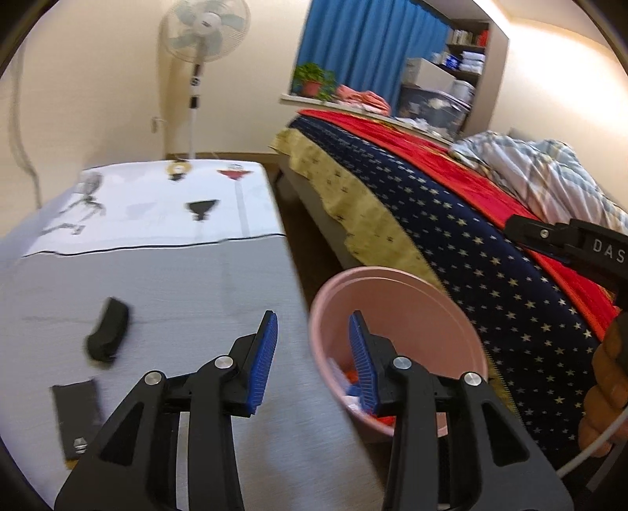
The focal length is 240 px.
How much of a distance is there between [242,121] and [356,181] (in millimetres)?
1178

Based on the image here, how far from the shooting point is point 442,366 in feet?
1.038

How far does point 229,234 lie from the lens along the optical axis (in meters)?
0.325

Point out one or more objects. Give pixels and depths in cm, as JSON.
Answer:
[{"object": "table", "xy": [177, 275], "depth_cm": 25.0}]

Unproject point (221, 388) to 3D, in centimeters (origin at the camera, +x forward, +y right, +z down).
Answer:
(6.3, -2.9, 4.1)

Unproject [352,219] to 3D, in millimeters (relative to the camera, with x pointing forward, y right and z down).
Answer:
(579, 93, -92)

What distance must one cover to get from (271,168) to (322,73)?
874 millimetres

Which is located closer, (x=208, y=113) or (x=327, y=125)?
(x=327, y=125)

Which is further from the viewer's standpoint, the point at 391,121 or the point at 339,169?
the point at 391,121

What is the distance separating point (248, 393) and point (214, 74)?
1.590 metres

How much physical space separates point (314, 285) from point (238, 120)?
1179 millimetres

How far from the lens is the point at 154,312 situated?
204 millimetres

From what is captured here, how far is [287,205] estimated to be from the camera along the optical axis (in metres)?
1.230

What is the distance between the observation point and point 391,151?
48.3 cm

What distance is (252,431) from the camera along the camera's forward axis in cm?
14.2

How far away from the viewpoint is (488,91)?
157.5 cm

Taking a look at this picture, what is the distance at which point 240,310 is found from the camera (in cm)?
23.2
